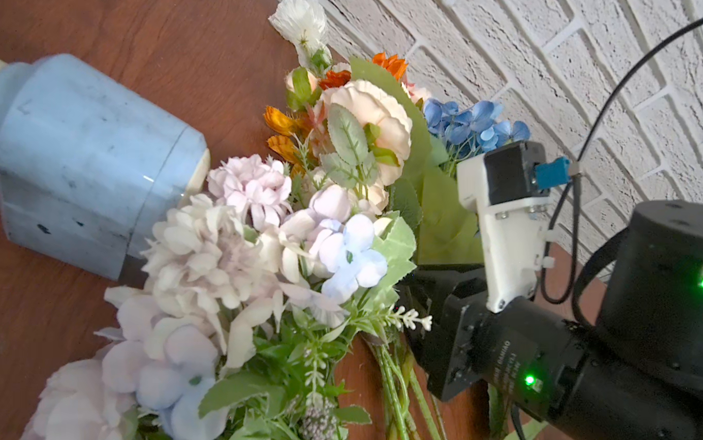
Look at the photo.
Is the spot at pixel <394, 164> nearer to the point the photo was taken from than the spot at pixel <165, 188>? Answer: nope
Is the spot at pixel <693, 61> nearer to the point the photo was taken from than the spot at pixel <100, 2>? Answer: nope
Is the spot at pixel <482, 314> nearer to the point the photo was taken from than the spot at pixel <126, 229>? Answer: nope
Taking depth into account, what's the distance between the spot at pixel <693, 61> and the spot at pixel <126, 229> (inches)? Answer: 25.4
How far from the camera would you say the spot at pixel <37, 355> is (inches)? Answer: 6.6
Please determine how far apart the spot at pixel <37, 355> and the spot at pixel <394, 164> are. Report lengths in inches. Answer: 8.8
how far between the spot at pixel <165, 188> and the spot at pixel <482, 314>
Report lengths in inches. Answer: 7.0
